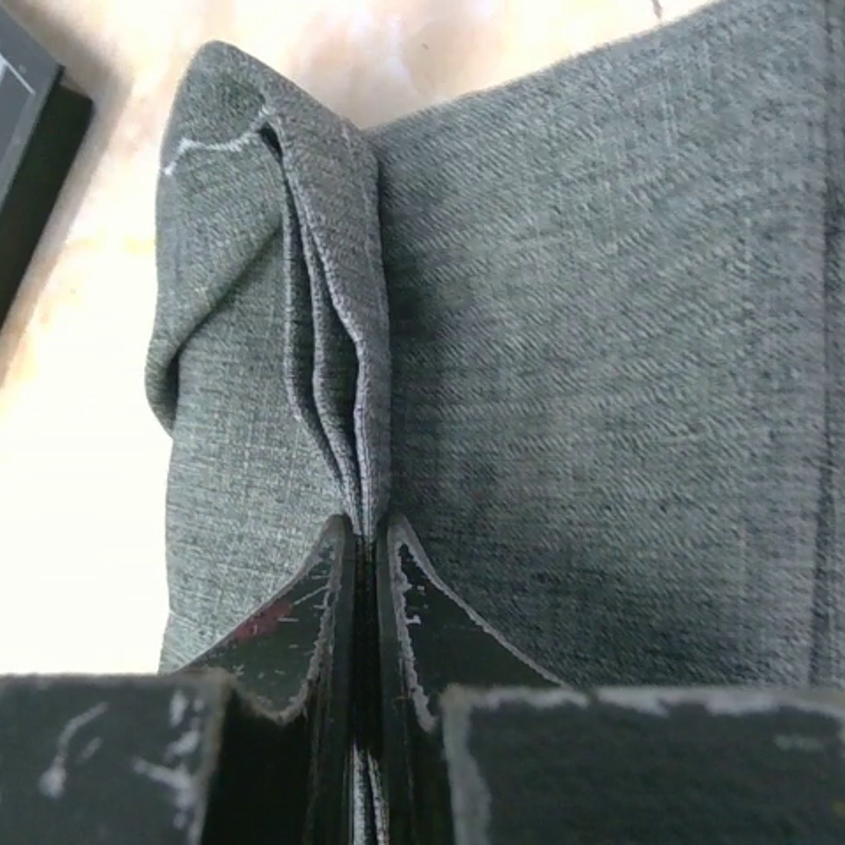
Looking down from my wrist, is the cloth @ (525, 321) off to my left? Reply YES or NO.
NO.
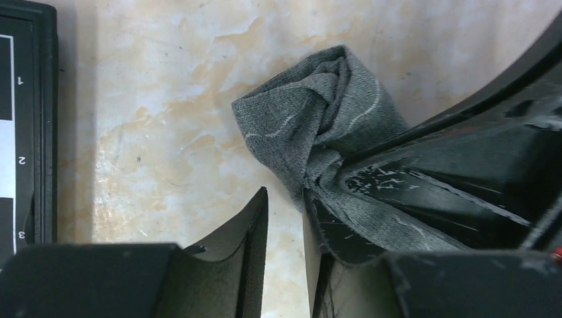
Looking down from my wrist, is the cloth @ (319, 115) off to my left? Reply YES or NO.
NO.
